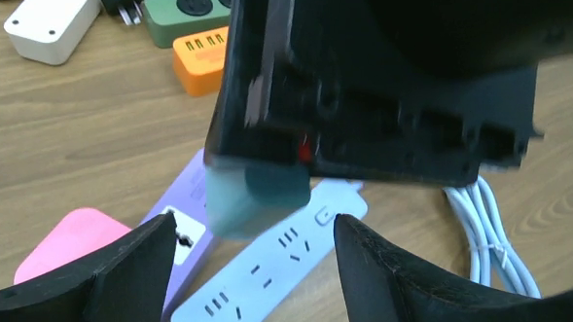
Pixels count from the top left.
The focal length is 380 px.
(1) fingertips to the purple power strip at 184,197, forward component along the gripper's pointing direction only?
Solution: 8.4 centimetres
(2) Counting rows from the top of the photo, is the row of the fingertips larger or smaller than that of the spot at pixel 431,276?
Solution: Smaller
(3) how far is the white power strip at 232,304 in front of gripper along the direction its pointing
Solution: 1.2 centimetres
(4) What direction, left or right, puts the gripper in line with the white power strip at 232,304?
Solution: Left
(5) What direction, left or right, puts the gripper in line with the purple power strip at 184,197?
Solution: Left
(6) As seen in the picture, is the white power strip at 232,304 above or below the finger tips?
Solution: Below
